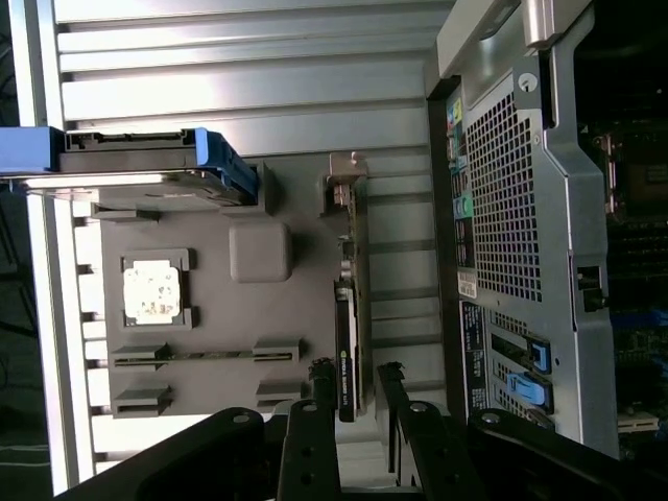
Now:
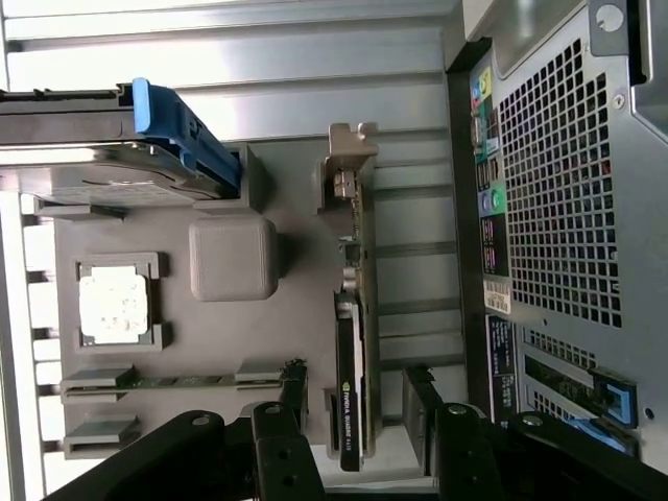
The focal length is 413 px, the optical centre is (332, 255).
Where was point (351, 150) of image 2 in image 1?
[346, 172]
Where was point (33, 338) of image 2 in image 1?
[82, 321]
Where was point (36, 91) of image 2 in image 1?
[125, 134]
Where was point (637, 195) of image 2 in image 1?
[548, 207]
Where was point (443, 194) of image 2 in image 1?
[424, 200]
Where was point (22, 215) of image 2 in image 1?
[73, 218]
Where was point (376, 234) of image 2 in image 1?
[369, 233]
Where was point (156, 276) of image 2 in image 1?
[186, 268]
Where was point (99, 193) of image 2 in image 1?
[147, 201]
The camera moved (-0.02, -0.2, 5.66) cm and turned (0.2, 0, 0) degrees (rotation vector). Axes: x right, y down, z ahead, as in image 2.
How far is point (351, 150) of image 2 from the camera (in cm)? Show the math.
In image 1: (346, 172)
Lens distortion: small
Without the rotation = (346, 172) rotated by (-0.2, 0, 0) degrees = (346, 173)
Parallax in y = 173 − 150 = 23 px
Pixels from centre = 173 − 255 = -82 px
Depth = (focal length × move down − pixels from centre × move ahead) / parallax = (413 × (-0.2) − (-82) × 5.66) / 23 = (-82.6 − (-464.12)) / 23 = 381.52 / 23 = 16.6 cm
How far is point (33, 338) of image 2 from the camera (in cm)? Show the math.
In image 1: (82, 321)
Lens distortion: small
Without the rotation = (82, 321) rotated by (-0.2, 0, 0) degrees = (82, 322)
Parallax in x = 82 − 33 = 49 px
Pixels from centre = 82 − 332 = -250 px
Depth = (focal length × move right − pixels from centre × move ahead) / parallax = (413 × (-0.02) − (-250) × 5.66) / 49 = (-8.26 − (-1415)) / 49 = 1406.74 / 49 = 28.7 cm
